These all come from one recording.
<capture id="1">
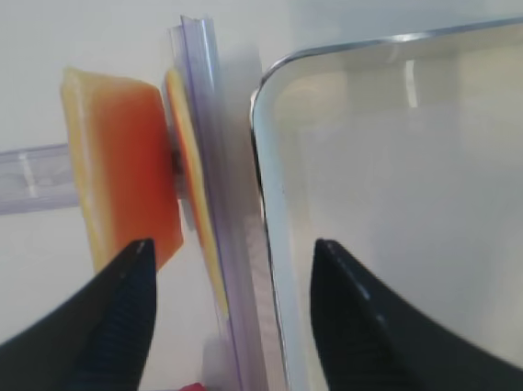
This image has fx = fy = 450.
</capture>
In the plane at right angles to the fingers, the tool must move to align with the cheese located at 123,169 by 39 mm left and 5 mm up.
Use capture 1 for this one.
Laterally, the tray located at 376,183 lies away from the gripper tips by 73 mm right.
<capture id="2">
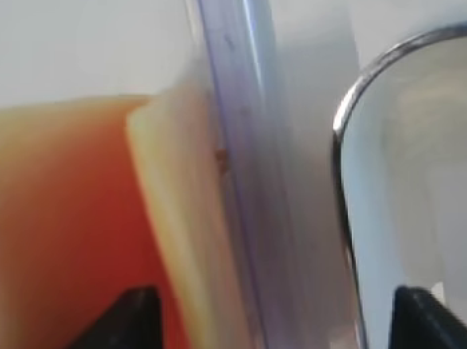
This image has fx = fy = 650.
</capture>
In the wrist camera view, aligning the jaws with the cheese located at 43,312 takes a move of 38 mm left and 8 mm up.
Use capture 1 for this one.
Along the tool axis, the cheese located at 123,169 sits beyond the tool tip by 47 mm.
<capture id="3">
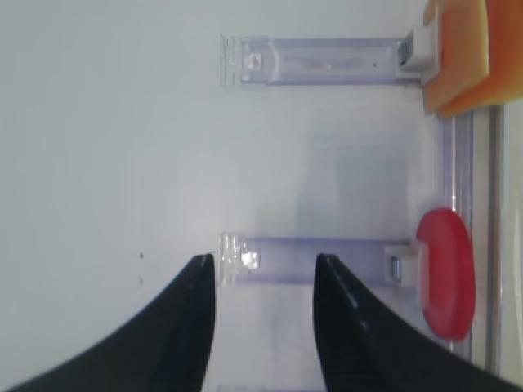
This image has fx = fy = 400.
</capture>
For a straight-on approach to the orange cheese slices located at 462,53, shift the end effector 118 mm right and 52 mm up.
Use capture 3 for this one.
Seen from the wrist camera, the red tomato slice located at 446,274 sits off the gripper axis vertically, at 73 mm down.
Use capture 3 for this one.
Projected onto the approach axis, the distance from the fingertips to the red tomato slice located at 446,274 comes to 103 mm.
